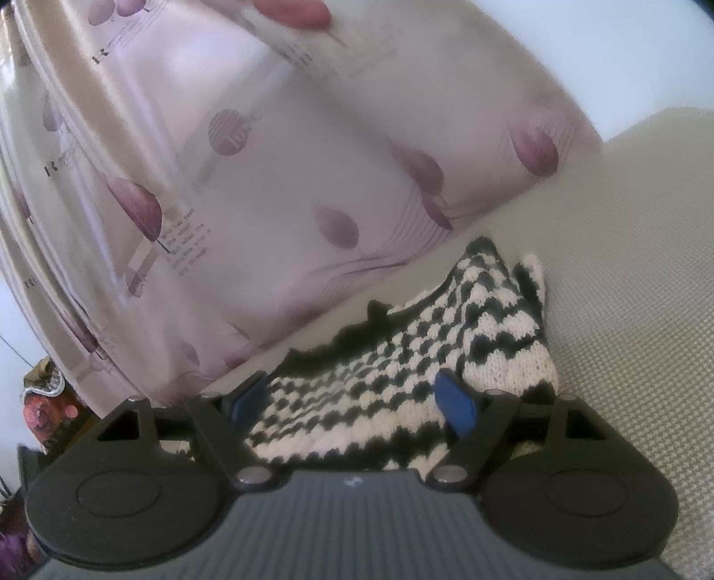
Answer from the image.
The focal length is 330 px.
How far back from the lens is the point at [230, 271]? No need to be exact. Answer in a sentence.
The point at [230, 271] is at a depth of 540 millimetres.
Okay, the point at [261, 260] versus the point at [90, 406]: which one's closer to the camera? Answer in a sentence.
Measured from the camera, the closer of the point at [261, 260] and the point at [90, 406] is the point at [261, 260].
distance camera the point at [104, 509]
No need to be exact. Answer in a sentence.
In camera coordinates, the point at [104, 509] has a depth of 37 millimetres.
